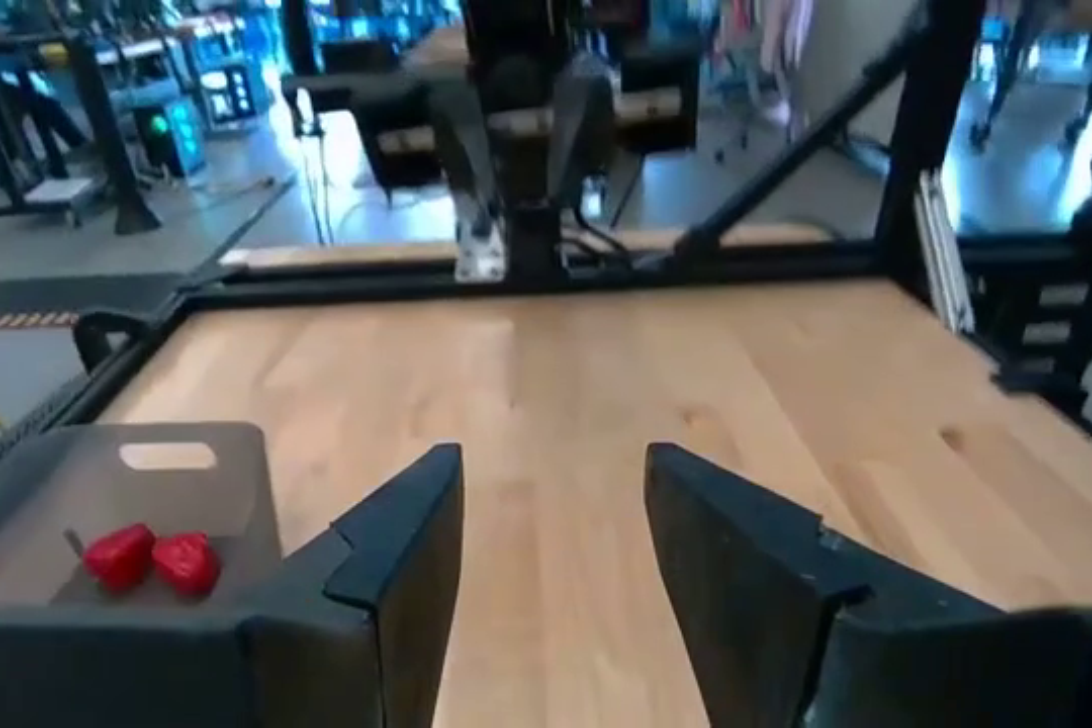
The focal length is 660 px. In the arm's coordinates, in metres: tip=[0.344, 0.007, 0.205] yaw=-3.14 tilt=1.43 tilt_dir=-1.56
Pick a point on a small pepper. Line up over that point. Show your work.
Small pepper: at (189, 565)
Spot straight below the gripper: below the picture
Error right in the picture ≈ -0.190 m
Error up in the picture ≈ 0.171 m
Picture right, in the arm's axes = (cos(yaw), sin(yaw)) = (cos(-3.14), sin(-3.14)) = (-1.000, -0.002)
Picture up, in the arm's axes = (-sin(yaw), cos(yaw)) = (0.002, -1.000)
Move = error right × picture right + error up × picture up = -0.190 × (-1.000, -0.002) + 0.171 × (0.002, -1.000) = (0.190, -0.171) m
New position = tip + move = (0.344, 0.007) + (0.190, -0.171) = (0.534, -0.164) m
Distance to move = √(0.190² + (-0.171)²) = 0.256 m
Lined up already (within 0.02 m)? 0.256 ≥ 0.02, so no
